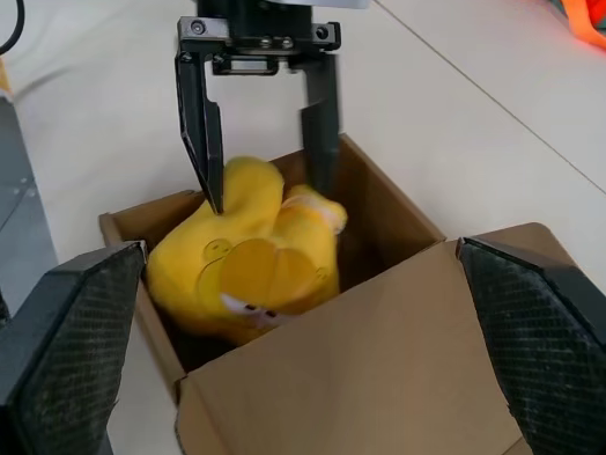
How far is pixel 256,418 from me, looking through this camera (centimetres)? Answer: 15.7 cm.
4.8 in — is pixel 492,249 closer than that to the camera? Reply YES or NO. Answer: YES.
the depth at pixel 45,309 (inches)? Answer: 2.6 in.
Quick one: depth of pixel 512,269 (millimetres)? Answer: 83 mm.
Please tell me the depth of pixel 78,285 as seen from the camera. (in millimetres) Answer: 70 mm.
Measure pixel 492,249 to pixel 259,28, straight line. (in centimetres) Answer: 14.9 cm.
